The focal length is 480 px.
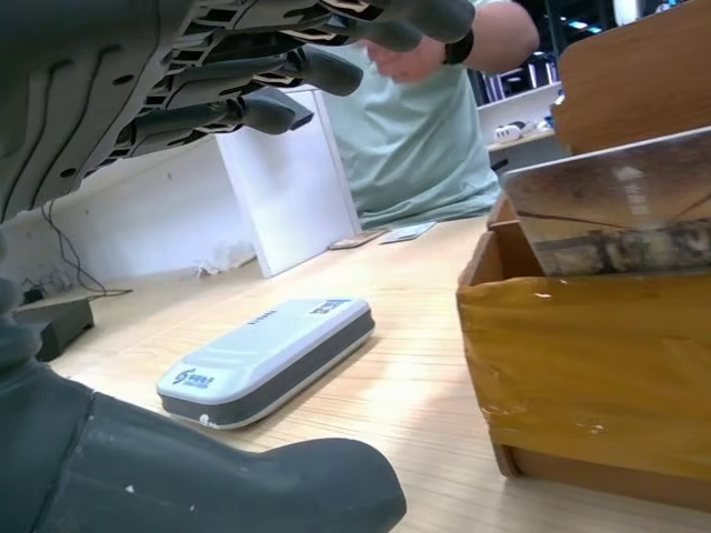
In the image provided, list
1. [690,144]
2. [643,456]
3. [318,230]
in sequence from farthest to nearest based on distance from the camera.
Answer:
[318,230]
[643,456]
[690,144]

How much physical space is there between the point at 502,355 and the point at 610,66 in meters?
0.16

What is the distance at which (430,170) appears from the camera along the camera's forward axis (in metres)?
0.89

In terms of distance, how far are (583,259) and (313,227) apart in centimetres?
53.4

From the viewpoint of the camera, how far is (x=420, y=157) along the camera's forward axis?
88.4cm

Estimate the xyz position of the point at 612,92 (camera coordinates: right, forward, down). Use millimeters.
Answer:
(121, 225, -82)

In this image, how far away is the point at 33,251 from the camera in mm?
1281

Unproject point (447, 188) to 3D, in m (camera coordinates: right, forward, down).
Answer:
(0.168, 0.883, -0.144)

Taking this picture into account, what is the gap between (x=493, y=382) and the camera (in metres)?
0.15

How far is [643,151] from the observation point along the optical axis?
9.4cm

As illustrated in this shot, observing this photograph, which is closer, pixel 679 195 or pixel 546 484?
pixel 679 195

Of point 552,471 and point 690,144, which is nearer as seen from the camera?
point 690,144

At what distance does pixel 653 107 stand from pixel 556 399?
0.525 ft

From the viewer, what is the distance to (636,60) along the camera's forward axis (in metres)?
0.22

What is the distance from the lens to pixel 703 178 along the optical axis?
0.09 metres

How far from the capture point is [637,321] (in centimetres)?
11.6

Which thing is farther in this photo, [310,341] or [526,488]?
[310,341]

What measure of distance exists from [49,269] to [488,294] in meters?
1.44

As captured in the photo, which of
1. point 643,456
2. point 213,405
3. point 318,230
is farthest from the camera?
point 318,230

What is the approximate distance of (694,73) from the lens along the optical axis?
207mm

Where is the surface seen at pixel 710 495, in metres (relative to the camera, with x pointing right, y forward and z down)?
(0.093, 0.125, 0.060)

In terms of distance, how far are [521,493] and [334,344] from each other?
147 mm

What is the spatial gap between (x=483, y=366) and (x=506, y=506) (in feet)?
0.15
